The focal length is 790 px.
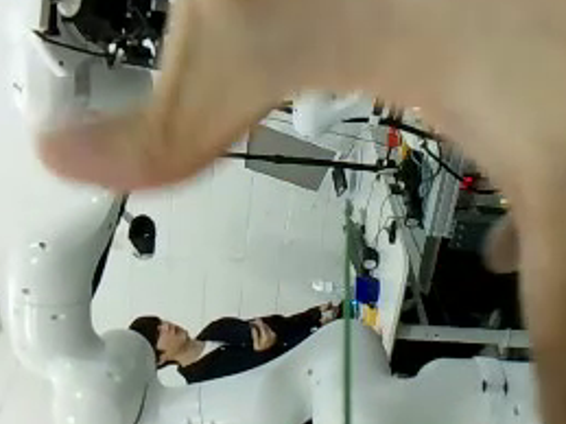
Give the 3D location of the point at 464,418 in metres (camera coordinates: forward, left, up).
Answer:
(0.936, -0.224, -0.256)

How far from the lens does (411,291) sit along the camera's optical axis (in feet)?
6.873

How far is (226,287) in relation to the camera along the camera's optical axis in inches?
139.02

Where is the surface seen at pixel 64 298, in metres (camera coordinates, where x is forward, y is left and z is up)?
(0.943, 0.271, -0.104)

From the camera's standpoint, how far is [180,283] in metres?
3.524

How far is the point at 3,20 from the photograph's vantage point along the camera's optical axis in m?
2.982

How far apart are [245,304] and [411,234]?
1597mm

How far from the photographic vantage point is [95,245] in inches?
38.67

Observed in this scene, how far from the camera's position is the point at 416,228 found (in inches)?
82.73

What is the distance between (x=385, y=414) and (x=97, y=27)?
1.788 feet

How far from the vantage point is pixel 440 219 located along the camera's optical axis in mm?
2013

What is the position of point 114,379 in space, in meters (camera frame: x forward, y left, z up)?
(0.951, 0.212, -0.206)

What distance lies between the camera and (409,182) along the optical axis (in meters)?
2.155

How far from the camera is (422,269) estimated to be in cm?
208.1
